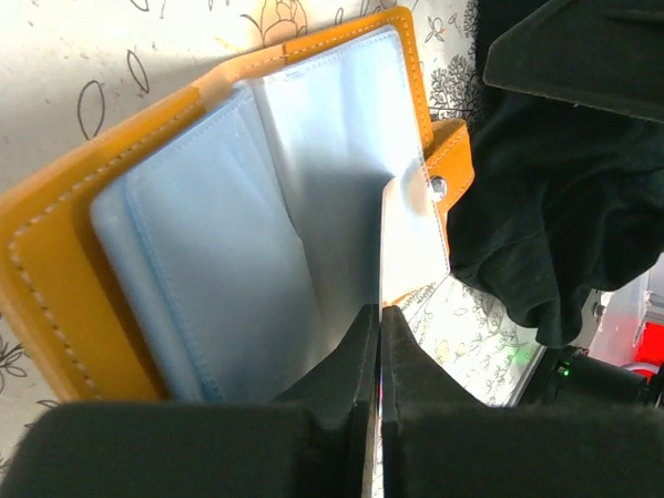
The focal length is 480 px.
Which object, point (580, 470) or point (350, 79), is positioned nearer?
point (580, 470)

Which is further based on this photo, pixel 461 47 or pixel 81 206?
pixel 461 47

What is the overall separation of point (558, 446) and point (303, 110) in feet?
0.38

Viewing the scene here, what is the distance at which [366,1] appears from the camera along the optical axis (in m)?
0.15

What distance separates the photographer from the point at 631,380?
0.31m

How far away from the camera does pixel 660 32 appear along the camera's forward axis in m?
0.11

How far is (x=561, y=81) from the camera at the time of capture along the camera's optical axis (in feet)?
0.42

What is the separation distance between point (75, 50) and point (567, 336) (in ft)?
0.79

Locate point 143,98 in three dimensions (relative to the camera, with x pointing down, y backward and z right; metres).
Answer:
(-0.034, -0.113, -0.042)

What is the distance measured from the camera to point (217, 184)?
108mm

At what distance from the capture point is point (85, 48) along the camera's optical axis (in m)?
0.10

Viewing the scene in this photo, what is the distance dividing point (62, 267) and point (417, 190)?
11.5 centimetres

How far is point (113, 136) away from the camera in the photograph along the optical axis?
0.300 feet

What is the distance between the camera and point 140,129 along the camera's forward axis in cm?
9.6

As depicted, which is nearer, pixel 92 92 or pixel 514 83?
pixel 92 92

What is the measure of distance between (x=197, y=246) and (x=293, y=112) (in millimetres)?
49

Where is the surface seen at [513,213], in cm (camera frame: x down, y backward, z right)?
(-1.6, -20.9, 8.3)

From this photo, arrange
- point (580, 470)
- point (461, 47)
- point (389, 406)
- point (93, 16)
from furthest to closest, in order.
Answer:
point (461, 47)
point (93, 16)
point (389, 406)
point (580, 470)

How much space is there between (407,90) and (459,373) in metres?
0.16

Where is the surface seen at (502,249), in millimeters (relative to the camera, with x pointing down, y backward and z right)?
(0, -211, 78)

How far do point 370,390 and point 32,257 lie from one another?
56 millimetres

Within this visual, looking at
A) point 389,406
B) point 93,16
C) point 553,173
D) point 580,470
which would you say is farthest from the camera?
point 553,173

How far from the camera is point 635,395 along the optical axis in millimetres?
306
